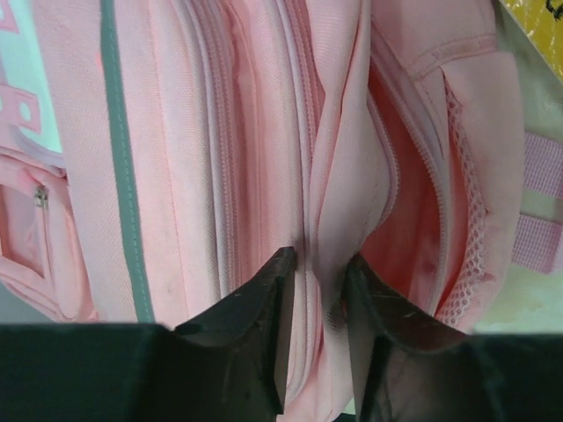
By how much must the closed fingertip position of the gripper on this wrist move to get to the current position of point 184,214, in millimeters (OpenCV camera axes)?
(-52, -18, 3)

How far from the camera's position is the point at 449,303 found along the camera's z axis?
0.469 ft

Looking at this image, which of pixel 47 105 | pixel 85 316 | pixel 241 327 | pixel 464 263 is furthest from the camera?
pixel 85 316

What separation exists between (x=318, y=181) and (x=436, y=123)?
0.043 meters

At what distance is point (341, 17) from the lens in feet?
0.353

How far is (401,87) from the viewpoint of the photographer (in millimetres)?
119

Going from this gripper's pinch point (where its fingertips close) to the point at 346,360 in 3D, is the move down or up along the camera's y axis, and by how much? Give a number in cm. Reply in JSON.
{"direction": "down", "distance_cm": 4.0}

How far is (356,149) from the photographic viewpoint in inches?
4.53

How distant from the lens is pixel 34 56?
229mm

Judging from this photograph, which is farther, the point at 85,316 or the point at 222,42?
the point at 85,316

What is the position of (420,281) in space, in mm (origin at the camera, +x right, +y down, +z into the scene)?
(54, 27, 142)

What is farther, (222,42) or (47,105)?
(47,105)

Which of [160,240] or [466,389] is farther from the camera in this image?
[160,240]

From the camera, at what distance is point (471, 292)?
0.465ft

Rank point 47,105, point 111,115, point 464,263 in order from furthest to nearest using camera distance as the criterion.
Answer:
point 47,105
point 111,115
point 464,263

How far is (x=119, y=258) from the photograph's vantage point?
0.196 m

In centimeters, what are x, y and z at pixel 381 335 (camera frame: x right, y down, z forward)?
(1.8, 2.3, 6.7)

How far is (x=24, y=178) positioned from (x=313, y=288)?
260 mm

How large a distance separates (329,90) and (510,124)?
0.218 ft

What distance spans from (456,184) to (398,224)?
0.084 ft

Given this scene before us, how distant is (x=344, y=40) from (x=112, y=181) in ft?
0.415

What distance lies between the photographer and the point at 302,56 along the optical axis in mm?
121

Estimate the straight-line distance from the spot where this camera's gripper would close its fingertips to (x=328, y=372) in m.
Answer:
0.046

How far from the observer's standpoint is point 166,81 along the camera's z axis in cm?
13.7

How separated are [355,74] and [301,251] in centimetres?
6.4

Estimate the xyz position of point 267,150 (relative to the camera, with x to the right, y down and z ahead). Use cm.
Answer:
(-0.4, -2.1, 13.6)

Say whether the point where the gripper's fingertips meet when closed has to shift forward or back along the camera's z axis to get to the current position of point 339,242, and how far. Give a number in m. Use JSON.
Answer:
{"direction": "back", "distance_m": 0.023}
